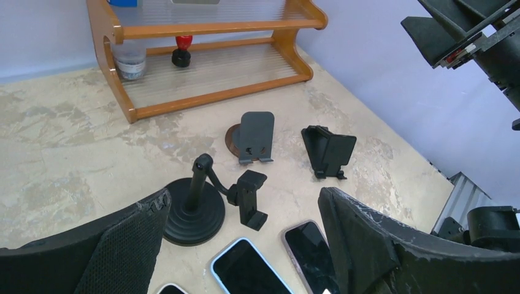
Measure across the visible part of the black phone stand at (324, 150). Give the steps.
True size ≈ 9.8 cm
Endpoints: (317, 177), (330, 132)
Size in pixels = √((330 − 317)² + (177 − 132)²) = 47 px
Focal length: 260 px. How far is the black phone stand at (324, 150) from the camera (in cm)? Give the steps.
Distance from the camera = focal length × true size / size in pixels = 260 × 9.8 / 47 = 54.2 cm
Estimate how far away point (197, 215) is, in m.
0.41
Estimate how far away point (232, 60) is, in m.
0.70
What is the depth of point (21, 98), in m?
0.44
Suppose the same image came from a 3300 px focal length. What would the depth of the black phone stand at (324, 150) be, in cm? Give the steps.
Distance from the camera = focal length × true size / size in pixels = 3300 × 9.8 / 47 = 688.1 cm
